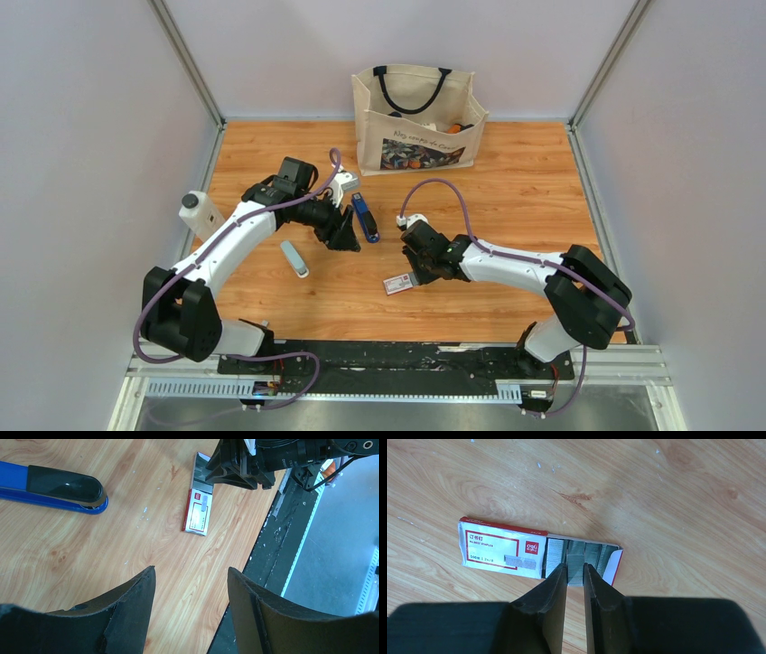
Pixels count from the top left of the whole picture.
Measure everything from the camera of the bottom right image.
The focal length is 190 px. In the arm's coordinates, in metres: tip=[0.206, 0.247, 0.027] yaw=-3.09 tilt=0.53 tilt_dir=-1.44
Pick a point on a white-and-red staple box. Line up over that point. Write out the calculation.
White-and-red staple box: at (501, 549)
Going straight down, the gripper lands at: (567, 566)
Gap right in the picture ≈ -0.051 m
Gap up in the picture ≈ 0.015 m
Picture right, in the arm's axes = (cos(yaw), sin(yaw)) = (cos(-3.09), sin(-3.09)) = (-0.999, -0.052)
Picture up, in the arm's axes = (-sin(yaw), cos(yaw)) = (0.052, -0.999)
Move = gap right × picture right + gap up × picture up = -0.051 × (-0.999, -0.052) + 0.015 × (0.052, -0.999) = (0.052, -0.012) m
Target = tip + move = (0.206, 0.247) + (0.052, -0.012) = (0.258, 0.235) m
Length of the move = √(0.052² + (-0.012)²) = 0.053 m
Already lined up (within 0.02 m)? 0.053 ≥ 0.02, so no
